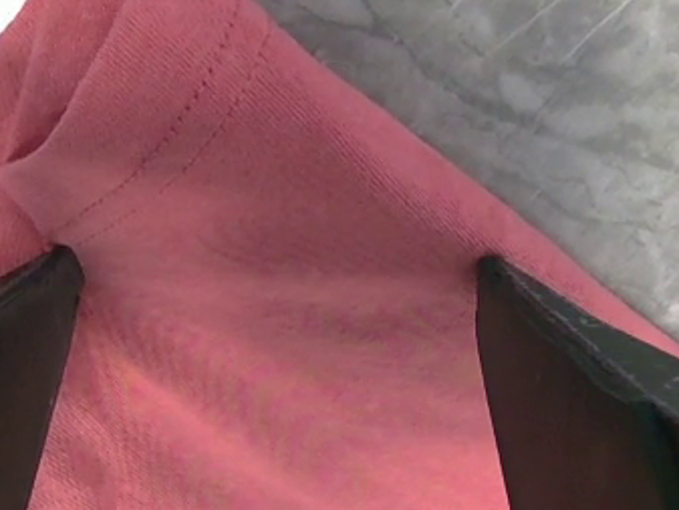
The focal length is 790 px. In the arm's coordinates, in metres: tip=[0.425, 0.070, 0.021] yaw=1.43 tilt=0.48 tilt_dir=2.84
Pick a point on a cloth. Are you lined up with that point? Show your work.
Cloth: pixel (268, 480)
Spot straight below the gripper: (271, 268)
Offset right in the image ≈ -0.001 m
Offset up in the image ≈ -0.058 m
Image right, in the arm's axes = (cos(yaw), sin(yaw)) = (cos(1.43), sin(1.43)) = (0.140, 0.990)
Image up, in the arm's axes = (-sin(yaw), cos(yaw)) = (-0.990, 0.140)
Move = offset right · image right + offset up · image up = -0.001 · (0.140, 0.990) + (-0.058) · (-0.990, 0.140) = (0.057, -0.009) m
Target = tip + move = (0.425, 0.070) + (0.057, -0.009) = (0.482, 0.061) m
Distance to move = √(0.057² + (-0.009)²) = 0.058 m
Lined up (within 0.02 m)? 0.058 ≥ 0.02, so no
